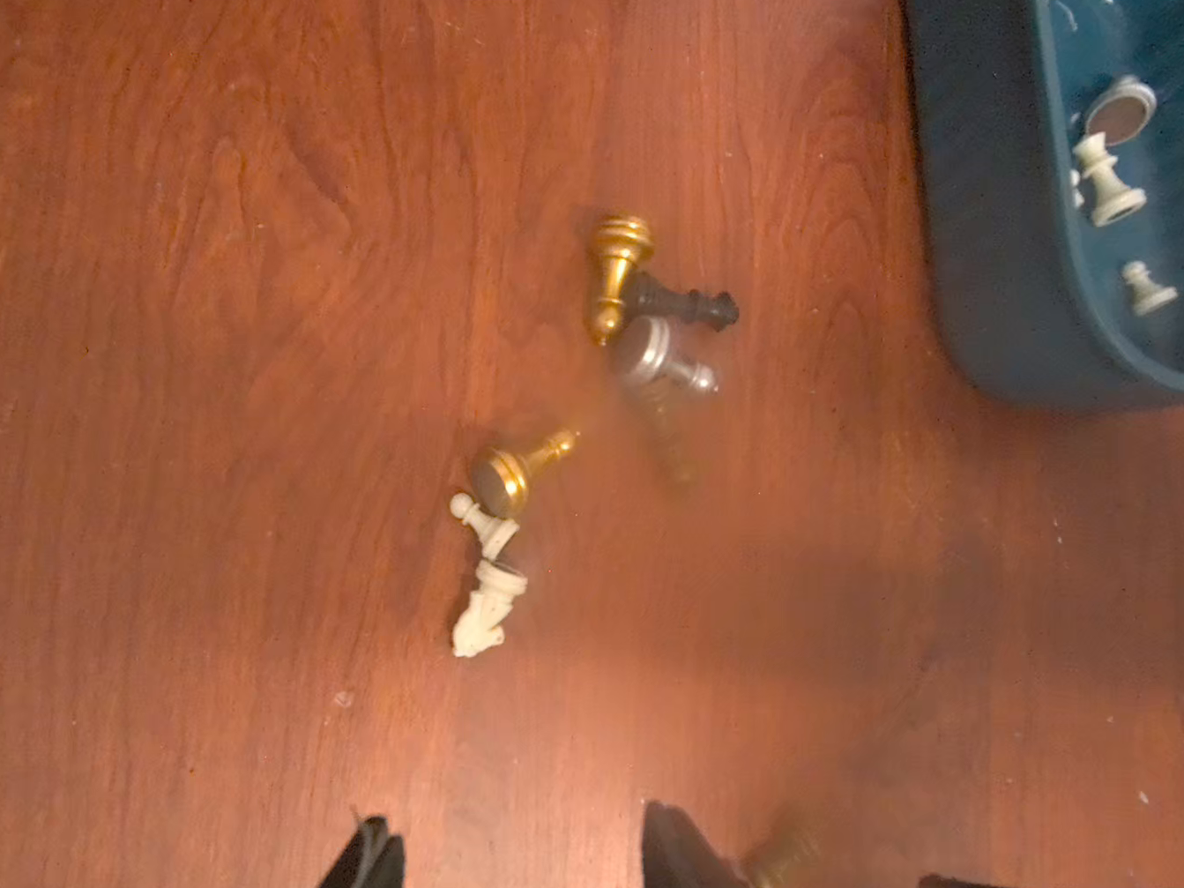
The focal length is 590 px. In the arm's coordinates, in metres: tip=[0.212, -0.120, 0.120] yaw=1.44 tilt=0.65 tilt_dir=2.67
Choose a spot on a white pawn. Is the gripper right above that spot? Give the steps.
White pawn: pixel (482, 518)
Where the gripper would land: (452, 689)
Offset right in the picture ≈ 0.009 m
Offset up in the picture ≈ 0.056 m
Picture right, in the arm's axes = (cos(yaw), sin(yaw)) = (cos(1.44), sin(1.44)) = (0.130, 0.991)
Picture up, in the arm's axes = (-sin(yaw), cos(yaw)) = (-0.991, 0.130)
Move = offset right · picture right + offset up · picture up = 0.009 · (0.130, 0.991) + 0.056 · (-0.991, 0.130) = (-0.054, 0.016) m
Target = tip + move = (0.212, -0.120) + (-0.054, 0.016) = (0.158, -0.104) m
Distance to move = √((-0.054)² + 0.016²) = 0.056 m
Lined up (within 0.02 m)? 0.056 ≥ 0.02, so no
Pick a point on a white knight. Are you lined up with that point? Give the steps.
White knight: pixel (487, 611)
Where the gripper would land: (452, 689)
Offset right in the picture ≈ 0.010 m
Offset up in the picture ≈ 0.025 m
Picture right, in the arm's axes = (cos(yaw), sin(yaw)) = (cos(1.44), sin(1.44)) = (0.130, 0.991)
Picture up, in the arm's axes = (-sin(yaw), cos(yaw)) = (-0.991, 0.130)
Move = offset right · picture right + offset up · picture up = 0.010 · (0.130, 0.991) + 0.025 · (-0.991, 0.130) = (-0.023, 0.013) m
Target = tip + move = (0.212, -0.120) + (-0.023, 0.013) = (0.189, -0.107) m
Distance to move = √((-0.023)² + 0.013²) = 0.026 m
Lined up (within 0.02 m)? 0.026 ≥ 0.02, so no
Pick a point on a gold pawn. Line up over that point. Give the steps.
Gold pawn: pixel (614, 272)
Where the gripper would land: (452, 689)
Offset right in the picture ≈ 0.059 m
Offset up in the picture ≈ 0.145 m
Picture right, in the arm's axes = (cos(yaw), sin(yaw)) = (cos(1.44), sin(1.44)) = (0.130, 0.991)
Picture up, in the arm's axes = (-sin(yaw), cos(yaw)) = (-0.991, 0.130)
Move = offset right · picture right + offset up · picture up = 0.059 · (0.130, 0.991) + 0.145 · (-0.991, 0.130) = (-0.136, 0.077) m
Target = tip + move = (0.212, -0.120) + (-0.136, 0.077) = (0.076, -0.043) m
Distance to move = √((-0.136)² + 0.077²) = 0.156 m
Lined up to begin with (within 0.02 m)? 0.156 ≥ 0.02, so no
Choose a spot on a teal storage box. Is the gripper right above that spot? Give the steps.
Teal storage box: pixel (979, 226)
Where the gripper would land: (452, 689)
Offset right in the picture ≈ 0.210 m
Offset up in the picture ≈ 0.170 m
Picture right, in the arm's axes = (cos(yaw), sin(yaw)) = (cos(1.44), sin(1.44)) = (0.130, 0.991)
Picture up, in the arm's axes = (-sin(yaw), cos(yaw)) = (-0.991, 0.130)
Move = offset right · picture right + offset up · picture up = 0.210 · (0.130, 0.991) + 0.170 · (-0.991, 0.130) = (-0.141, 0.230) m
Target = tip + move = (0.212, -0.120) + (-0.141, 0.230) = (0.071, 0.110) m
Distance to move = √((-0.141)² + 0.230²) = 0.270 m
Lined up (within 0.02 m)? 0.270 ≥ 0.02, so no
